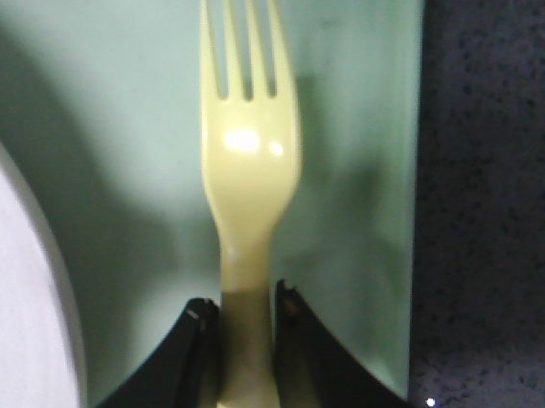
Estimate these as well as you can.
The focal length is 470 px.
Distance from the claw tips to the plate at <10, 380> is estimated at 3.5 in.
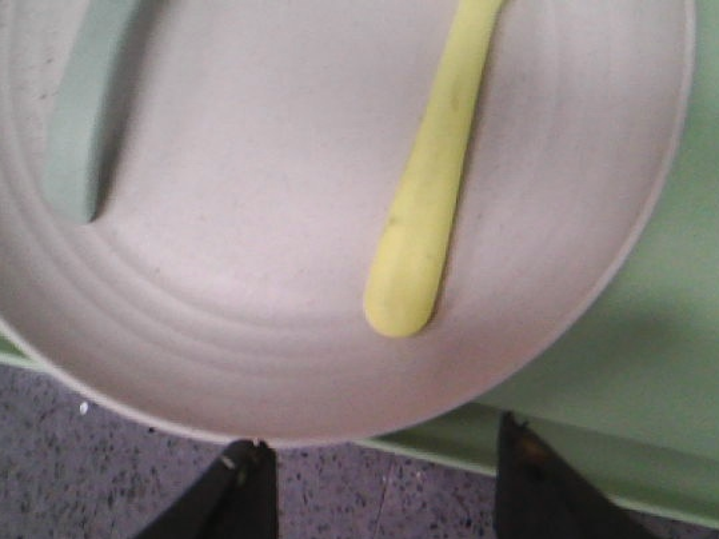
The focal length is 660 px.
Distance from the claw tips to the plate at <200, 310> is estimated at 4.7 in.
